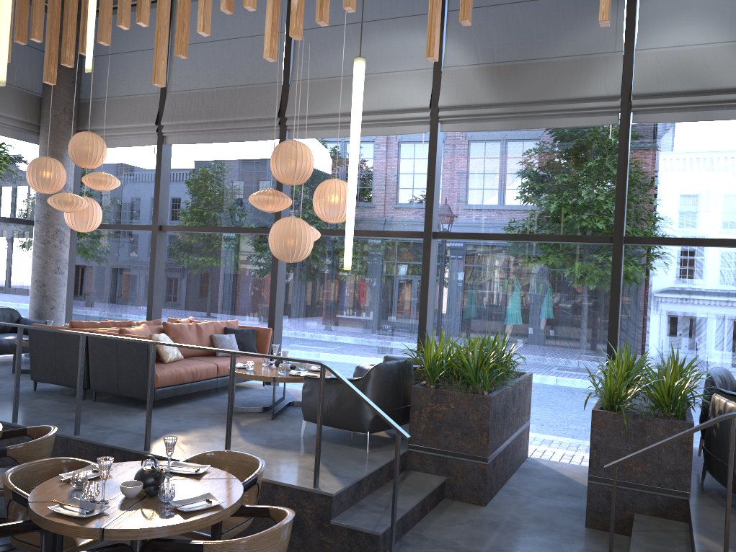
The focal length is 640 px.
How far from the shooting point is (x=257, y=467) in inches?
164

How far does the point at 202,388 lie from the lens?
6.99m

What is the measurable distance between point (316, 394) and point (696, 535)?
3000 millimetres

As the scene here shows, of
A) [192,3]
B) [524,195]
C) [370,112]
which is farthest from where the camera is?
[192,3]

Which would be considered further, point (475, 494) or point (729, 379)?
point (729, 379)

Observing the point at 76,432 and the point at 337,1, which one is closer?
the point at 76,432

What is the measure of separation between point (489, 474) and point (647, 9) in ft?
16.1

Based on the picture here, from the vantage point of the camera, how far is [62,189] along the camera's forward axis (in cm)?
950

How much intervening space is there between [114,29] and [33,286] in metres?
4.03

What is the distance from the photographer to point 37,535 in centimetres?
359

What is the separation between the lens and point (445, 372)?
18.4 ft

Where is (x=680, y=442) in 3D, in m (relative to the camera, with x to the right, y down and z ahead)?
(2.26, 1.21, 4.62)

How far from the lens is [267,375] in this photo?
635 cm

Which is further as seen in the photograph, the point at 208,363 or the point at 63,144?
the point at 63,144

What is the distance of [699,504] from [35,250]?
8985 mm

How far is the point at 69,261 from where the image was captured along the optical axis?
9.97m

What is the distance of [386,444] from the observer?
220 inches

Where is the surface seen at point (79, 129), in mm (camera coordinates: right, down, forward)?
(-4407, -2242, 9774)

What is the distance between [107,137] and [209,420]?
5456 millimetres

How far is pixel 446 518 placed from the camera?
16.1ft

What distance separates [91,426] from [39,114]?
6.05 metres

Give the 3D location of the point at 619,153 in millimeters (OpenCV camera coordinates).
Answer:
(2587, -1256, 6570)

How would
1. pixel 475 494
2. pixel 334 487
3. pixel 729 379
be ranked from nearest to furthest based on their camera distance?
pixel 334 487 < pixel 475 494 < pixel 729 379
